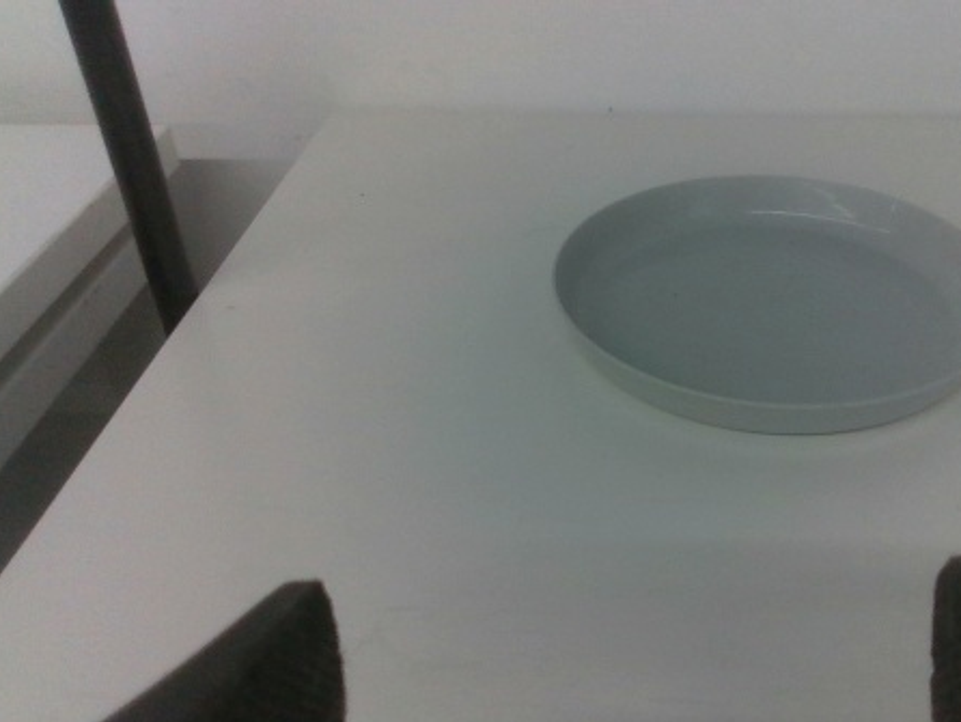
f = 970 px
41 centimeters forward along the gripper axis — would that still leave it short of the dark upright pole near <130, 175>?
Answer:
No.
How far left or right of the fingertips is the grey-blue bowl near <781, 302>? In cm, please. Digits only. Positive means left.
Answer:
-6.9
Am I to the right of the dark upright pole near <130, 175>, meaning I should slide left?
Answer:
Yes.
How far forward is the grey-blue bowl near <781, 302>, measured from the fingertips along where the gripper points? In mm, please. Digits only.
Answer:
306
